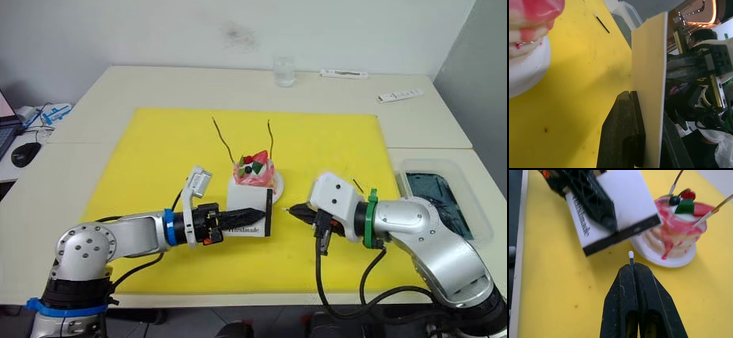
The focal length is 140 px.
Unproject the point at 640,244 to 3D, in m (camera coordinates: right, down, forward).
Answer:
(0.031, -0.013, 0.219)

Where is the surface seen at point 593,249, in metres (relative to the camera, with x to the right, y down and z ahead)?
(-0.028, -0.003, 0.138)

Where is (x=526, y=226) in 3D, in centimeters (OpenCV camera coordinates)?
(-15.7, -4.4, 22.0)

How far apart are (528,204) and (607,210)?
0.21m

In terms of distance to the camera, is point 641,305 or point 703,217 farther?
point 703,217

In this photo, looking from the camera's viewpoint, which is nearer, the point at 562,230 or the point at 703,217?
the point at 703,217

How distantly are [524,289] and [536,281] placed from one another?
0.02m

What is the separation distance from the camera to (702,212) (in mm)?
172

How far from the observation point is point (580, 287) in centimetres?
17.8

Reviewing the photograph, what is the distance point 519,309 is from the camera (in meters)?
0.15

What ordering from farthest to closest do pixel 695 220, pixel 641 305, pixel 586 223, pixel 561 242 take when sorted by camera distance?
pixel 561 242 → pixel 695 220 → pixel 586 223 → pixel 641 305

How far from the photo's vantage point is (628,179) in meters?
0.14

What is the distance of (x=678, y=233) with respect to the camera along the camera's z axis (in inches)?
6.96

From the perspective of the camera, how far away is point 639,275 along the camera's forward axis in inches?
2.96

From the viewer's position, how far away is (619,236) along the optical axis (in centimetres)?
13.3

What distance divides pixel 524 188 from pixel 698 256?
37.9 cm

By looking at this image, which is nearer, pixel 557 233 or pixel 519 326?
pixel 519 326

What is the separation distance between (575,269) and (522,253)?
3.21 inches

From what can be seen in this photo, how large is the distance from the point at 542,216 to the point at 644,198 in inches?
7.60

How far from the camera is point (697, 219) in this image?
17.4 cm

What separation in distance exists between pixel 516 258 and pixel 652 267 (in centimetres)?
20.1

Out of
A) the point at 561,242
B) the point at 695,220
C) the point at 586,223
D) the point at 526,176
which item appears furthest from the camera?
the point at 526,176

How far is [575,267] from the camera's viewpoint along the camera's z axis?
192 mm
